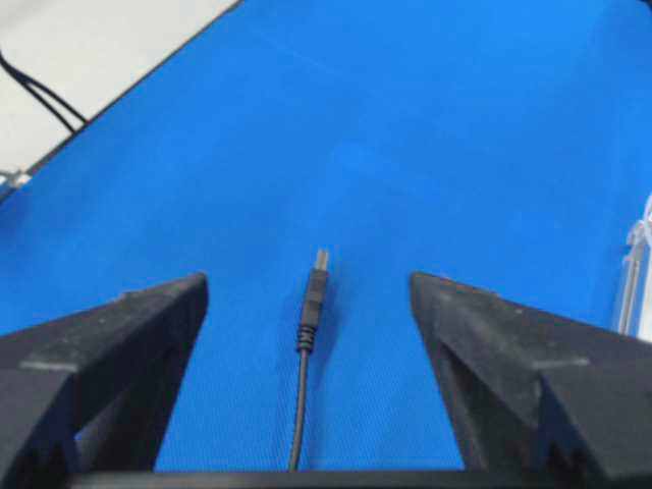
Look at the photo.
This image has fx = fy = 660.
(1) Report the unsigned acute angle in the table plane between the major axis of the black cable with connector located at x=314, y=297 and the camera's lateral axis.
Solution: Approximately 83°
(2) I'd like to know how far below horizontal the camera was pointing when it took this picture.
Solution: Approximately 49°
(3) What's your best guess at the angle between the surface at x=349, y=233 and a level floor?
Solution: Approximately 0°
